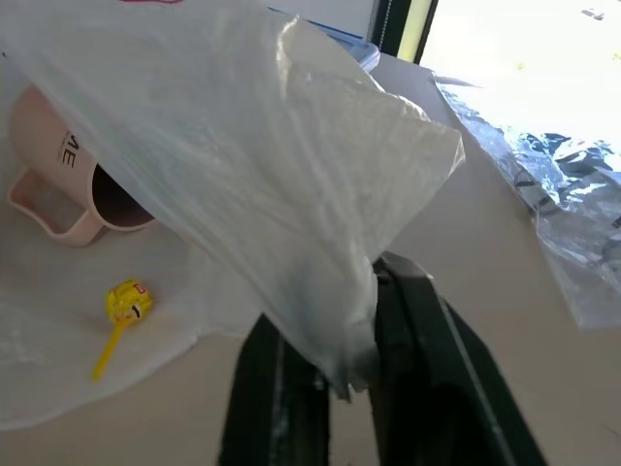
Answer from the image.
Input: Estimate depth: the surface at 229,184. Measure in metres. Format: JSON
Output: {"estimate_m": 0.079}
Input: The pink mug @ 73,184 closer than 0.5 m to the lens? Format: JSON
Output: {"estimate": true}
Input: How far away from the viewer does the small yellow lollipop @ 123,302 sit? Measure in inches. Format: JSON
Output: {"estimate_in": 8.3}
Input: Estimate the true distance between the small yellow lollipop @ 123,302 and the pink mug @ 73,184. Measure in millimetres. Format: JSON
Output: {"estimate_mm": 77}
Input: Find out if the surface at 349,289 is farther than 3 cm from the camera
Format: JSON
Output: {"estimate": true}
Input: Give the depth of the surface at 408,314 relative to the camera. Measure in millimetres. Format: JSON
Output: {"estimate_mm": 62}
